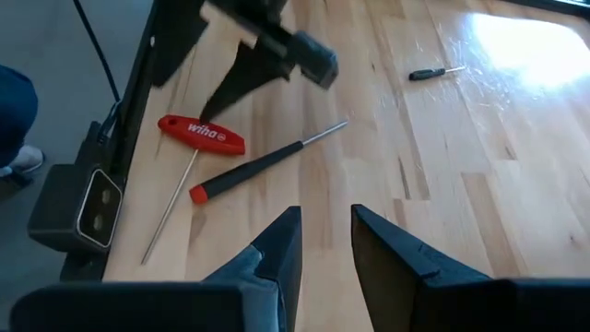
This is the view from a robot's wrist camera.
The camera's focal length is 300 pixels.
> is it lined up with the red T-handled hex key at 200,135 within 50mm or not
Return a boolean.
false
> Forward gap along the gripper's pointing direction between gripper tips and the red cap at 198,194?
114mm
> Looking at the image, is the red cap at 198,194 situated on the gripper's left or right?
left
